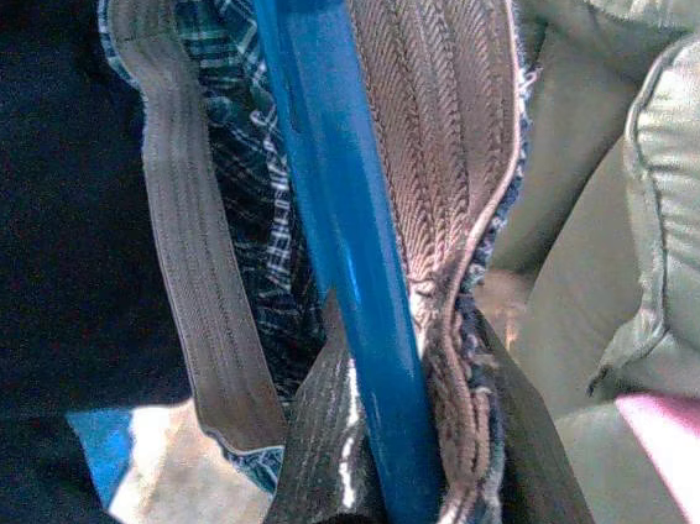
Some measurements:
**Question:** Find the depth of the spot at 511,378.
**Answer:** ~2.7 in

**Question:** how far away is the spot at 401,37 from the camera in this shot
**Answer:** ~3.7 in

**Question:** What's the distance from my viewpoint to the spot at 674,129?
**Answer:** ~12.5 in

